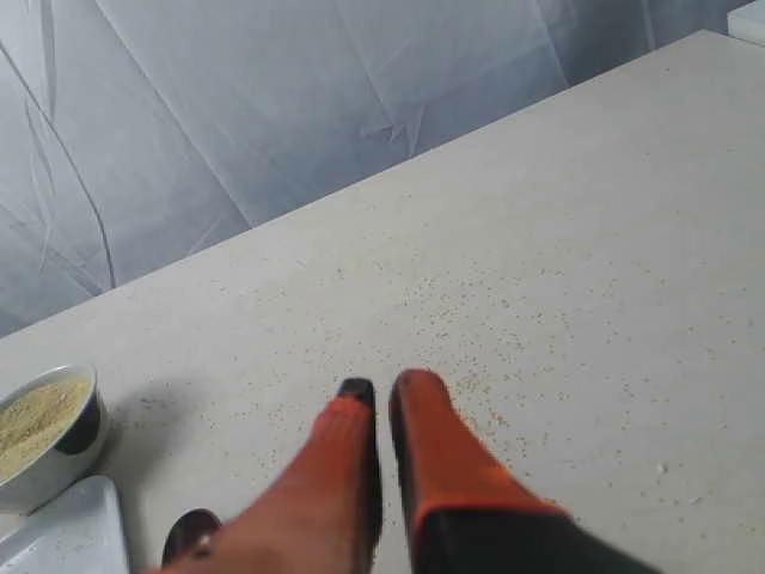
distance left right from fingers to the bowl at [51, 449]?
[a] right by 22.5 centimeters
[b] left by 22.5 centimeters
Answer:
[b]
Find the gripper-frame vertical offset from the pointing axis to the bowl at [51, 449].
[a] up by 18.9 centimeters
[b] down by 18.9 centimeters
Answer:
[b]
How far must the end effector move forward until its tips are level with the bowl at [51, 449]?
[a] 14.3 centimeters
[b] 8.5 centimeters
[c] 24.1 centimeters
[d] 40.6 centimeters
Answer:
[c]
